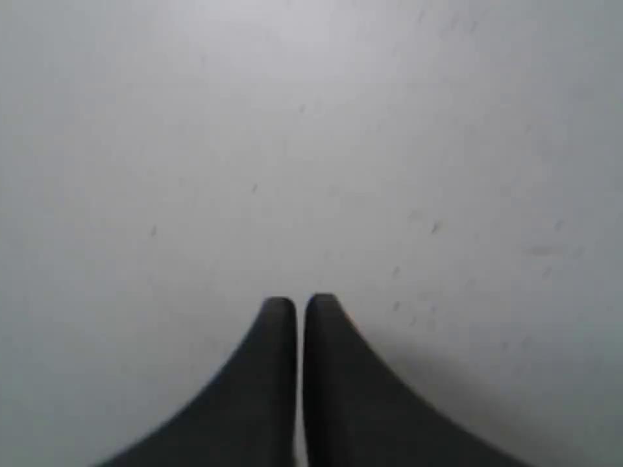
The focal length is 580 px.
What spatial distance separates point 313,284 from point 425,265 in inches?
1.26

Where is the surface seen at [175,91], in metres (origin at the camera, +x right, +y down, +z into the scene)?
(-0.039, -0.041, 0.165)

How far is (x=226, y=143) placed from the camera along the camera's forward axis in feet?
0.543

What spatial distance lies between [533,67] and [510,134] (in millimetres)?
17

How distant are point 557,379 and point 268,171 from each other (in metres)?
0.097

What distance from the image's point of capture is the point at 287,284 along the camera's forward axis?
0.559 ft

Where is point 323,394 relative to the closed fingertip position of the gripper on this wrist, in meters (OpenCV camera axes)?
(0.005, 0.000, -0.040)

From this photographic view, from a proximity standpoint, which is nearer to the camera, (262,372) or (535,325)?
(262,372)

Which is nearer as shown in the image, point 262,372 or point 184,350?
point 262,372

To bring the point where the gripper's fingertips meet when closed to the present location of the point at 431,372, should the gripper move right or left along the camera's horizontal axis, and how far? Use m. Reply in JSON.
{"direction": "right", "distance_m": 0.037}

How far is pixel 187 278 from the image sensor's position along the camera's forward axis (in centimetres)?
17.4

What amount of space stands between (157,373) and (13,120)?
8.9cm

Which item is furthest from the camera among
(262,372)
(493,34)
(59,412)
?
(59,412)

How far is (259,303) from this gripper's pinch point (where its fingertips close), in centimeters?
5.1

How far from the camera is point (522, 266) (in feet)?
0.526

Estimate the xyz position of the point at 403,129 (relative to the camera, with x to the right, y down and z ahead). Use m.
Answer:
(0.025, -0.028, 0.158)

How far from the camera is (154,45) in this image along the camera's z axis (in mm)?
164

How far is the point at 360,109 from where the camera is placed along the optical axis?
158 mm

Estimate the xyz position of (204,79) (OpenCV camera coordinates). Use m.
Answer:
(-0.030, -0.044, 0.163)

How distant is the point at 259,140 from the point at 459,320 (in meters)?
0.075

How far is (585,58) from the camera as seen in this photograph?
0.148 metres

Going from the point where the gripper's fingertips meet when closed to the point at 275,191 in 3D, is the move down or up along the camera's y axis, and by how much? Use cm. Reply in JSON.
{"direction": "up", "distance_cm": 3.4}

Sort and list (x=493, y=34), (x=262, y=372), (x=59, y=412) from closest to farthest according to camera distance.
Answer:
(x=262, y=372) → (x=493, y=34) → (x=59, y=412)

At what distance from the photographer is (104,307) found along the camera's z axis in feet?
0.591

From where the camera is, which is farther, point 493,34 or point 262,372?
point 493,34

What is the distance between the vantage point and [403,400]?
8.0 centimetres
